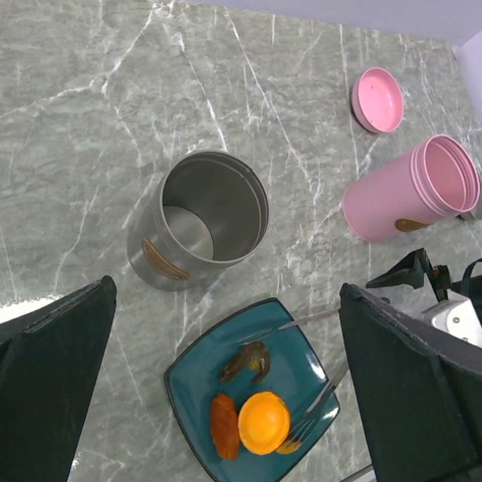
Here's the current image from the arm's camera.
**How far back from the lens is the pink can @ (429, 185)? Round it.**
48 cm

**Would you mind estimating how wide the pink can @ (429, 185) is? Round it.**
10 cm

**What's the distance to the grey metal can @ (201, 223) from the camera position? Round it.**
49 cm

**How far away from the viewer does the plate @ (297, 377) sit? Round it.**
49 cm

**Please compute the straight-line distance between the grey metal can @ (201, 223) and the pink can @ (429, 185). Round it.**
28 cm

